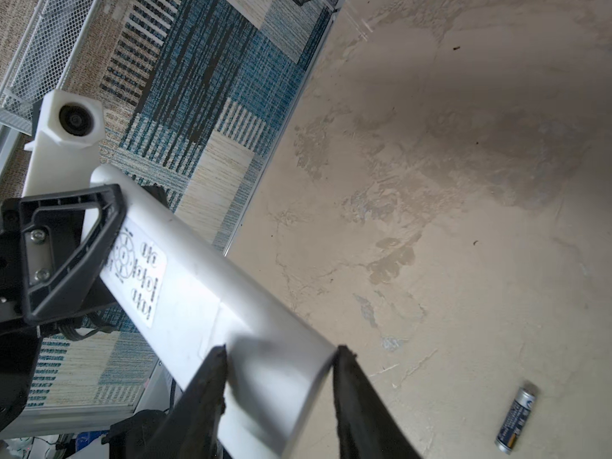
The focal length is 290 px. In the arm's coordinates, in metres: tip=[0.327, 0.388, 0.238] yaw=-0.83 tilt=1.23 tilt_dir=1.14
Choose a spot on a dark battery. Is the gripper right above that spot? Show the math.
Dark battery: pixel (516, 418)
Where the gripper would land: (277, 364)
Offset right in the picture ≈ 0.010 m
Offset up in the picture ≈ -0.020 m
Picture right, in the arm's axes = (cos(yaw), sin(yaw)) = (cos(-0.83), sin(-0.83)) = (0.675, -0.738)
Picture up, in the arm's axes = (-sin(yaw), cos(yaw)) = (0.738, 0.675)
Move = offset right × picture right + offset up × picture up = 0.010 × (0.675, -0.738) + (-0.020) × (0.738, 0.675) = (-0.008, -0.021) m
Target = tip + move = (0.327, 0.388) + (-0.008, -0.021) = (0.319, 0.367) m
Distance to move = √((-0.008)² + (-0.021)²) = 0.022 m
Lined up (within 0.02 m)? 0.022 ≥ 0.02, so no
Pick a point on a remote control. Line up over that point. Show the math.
Remote control: pixel (195, 276)
Where the gripper would land: (277, 364)
Offset right in the picture ≈ -0.017 m
Offset up in the picture ≈ 0.027 m
Picture right, in the arm's axes = (cos(yaw), sin(yaw)) = (cos(-0.83), sin(-0.83)) = (0.675, -0.738)
Picture up, in the arm's axes = (-sin(yaw), cos(yaw)) = (0.738, 0.675)
Move = offset right × picture right + offset up × picture up = -0.017 × (0.675, -0.738) + 0.027 × (0.738, 0.675) = (0.008, 0.031) m
Target = tip + move = (0.327, 0.388) + (0.008, 0.031) = (0.335, 0.419) m
Distance to move = √(0.008² + 0.031²) = 0.032 m
Lined up to begin with (within 0.02 m)? 0.032 ≥ 0.02, so no
